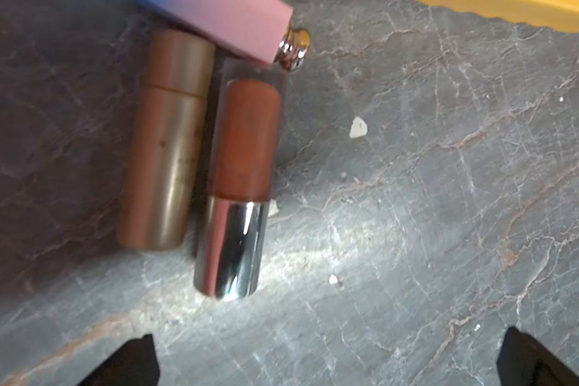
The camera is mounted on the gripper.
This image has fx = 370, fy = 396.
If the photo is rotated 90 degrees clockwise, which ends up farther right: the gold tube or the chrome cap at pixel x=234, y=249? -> The gold tube.
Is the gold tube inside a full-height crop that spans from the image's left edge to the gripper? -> Yes.
